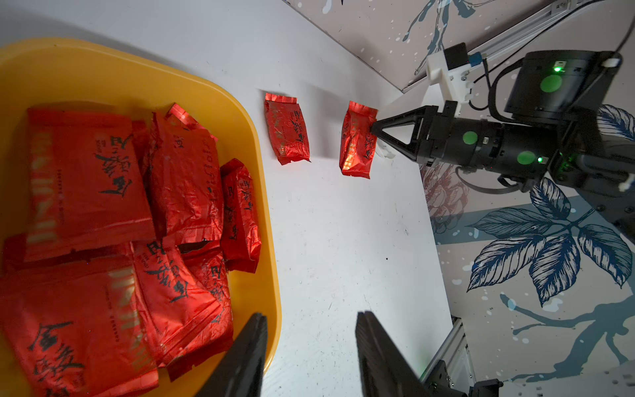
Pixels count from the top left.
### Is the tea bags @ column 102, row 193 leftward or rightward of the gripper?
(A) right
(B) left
B

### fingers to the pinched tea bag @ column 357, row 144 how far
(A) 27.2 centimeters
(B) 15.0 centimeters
A

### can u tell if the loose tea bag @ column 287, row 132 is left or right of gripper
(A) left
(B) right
A

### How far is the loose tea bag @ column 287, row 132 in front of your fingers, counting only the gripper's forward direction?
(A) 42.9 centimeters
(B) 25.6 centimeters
B

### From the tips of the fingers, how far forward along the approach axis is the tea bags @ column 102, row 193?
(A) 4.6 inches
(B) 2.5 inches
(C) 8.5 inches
B

